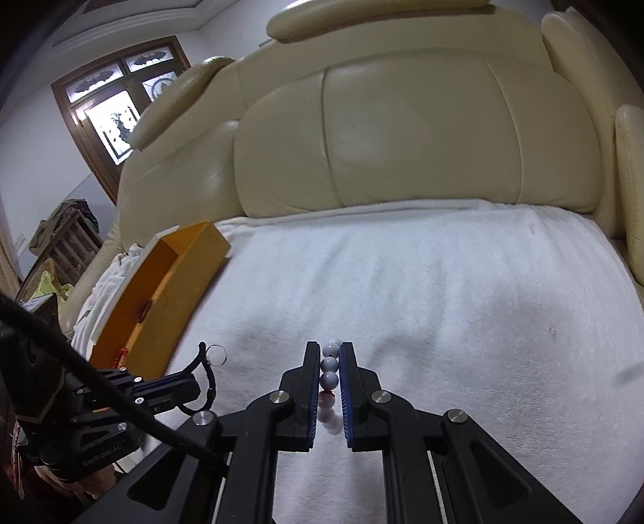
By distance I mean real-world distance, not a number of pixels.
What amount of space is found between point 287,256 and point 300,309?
0.326 ft

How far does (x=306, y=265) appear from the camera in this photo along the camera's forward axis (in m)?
0.298

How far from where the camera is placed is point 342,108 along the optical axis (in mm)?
295

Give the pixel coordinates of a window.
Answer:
[117, 105]

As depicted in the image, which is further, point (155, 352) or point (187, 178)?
point (187, 178)

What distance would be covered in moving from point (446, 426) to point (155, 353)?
0.329 m

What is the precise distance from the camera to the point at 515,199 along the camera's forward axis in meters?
0.254

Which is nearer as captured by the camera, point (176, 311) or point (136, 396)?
point (136, 396)

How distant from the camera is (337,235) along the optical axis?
0.321m

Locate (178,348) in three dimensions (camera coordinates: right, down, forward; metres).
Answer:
(-0.199, 0.085, 0.283)

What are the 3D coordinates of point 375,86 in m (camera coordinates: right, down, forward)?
(0.071, -0.286, 0.268)

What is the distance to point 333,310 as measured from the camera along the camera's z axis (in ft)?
0.779

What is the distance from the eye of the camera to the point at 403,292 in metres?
0.227

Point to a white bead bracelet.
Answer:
(330, 365)

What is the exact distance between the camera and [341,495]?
5.06 inches

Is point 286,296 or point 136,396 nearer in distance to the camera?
point 136,396

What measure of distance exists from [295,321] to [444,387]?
152mm

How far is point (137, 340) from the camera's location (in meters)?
0.237

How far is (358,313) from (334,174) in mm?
215
